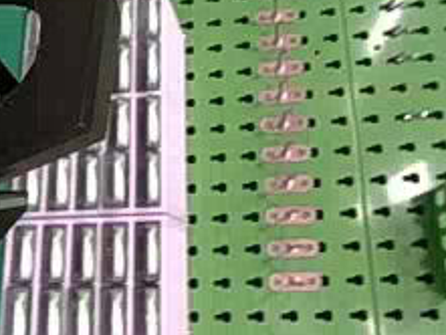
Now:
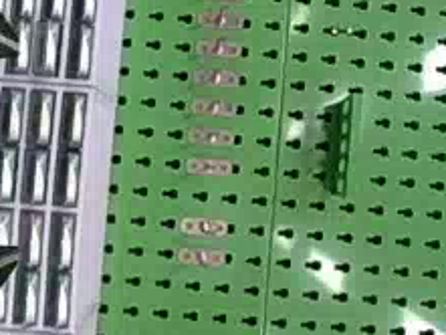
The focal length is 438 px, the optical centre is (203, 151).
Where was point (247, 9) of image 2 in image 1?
[309, 108]
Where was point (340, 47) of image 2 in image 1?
[418, 132]
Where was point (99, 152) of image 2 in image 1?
[175, 277]
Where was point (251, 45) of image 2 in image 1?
[320, 144]
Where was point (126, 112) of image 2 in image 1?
[197, 230]
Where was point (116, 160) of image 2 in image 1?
[193, 284]
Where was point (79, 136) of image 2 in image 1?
[156, 268]
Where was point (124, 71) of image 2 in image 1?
[191, 188]
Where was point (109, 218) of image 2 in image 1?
out of view
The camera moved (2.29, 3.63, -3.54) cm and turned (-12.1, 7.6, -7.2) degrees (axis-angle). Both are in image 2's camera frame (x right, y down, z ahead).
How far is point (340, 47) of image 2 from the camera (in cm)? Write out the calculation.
Match in image 1: (418, 132)
Lens distortion: small
With the camera's turn undone = (418, 132) rotated by (12.1, -7.6, 7.2) degrees = (361, 64)
Shift in x = 361 - 340 = 21 px
Pixels from centre = 361 - 203 = 158 px
Depth = (focal length * move right - pixels from centre * move ahead) / shift = (438 * 2.29 - 158 * (-3.54)) / 21 = (1003.02 - (-559.32)) / 21 = 1562.34 / 21 = 74.4 cm
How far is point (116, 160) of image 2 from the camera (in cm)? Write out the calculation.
Match in image 1: (193, 284)
Lens distortion: small
With the camera's turn undone = (193, 284) rotated by (12.1, -7.6, 7.2) degrees = (125, 183)
Shift in y = 183 - 160 = 23 px
Pixels from centre = 183 - 151 = 32 px
Depth = (focal length * move down - pixels from centre * move ahead) / shift = (438 * 3.63 - 32 * (-3.54)) / 23 = (1589.94 - (-113.28)) / 23 = 1703.22 / 23 = 74.1 cm
